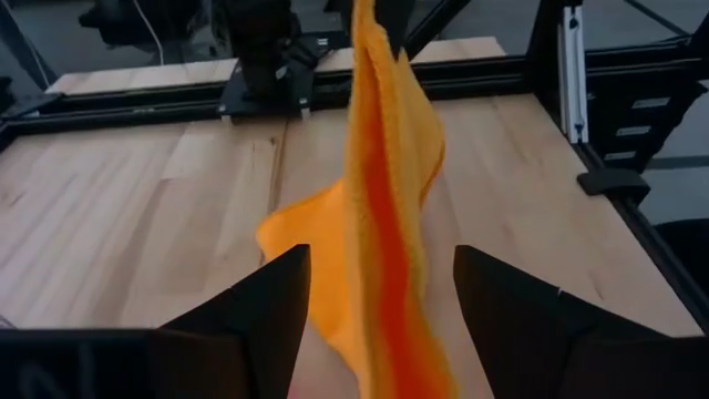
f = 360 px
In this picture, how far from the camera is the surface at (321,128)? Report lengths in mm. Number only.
458
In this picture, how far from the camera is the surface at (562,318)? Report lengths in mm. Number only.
63
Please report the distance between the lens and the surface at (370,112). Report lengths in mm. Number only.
119
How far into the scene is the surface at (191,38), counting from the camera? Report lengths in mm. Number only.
2052
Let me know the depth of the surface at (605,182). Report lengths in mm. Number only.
350
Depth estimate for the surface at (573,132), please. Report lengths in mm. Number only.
406
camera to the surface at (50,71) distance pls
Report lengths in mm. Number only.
2144
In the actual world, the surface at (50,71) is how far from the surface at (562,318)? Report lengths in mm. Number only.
2925
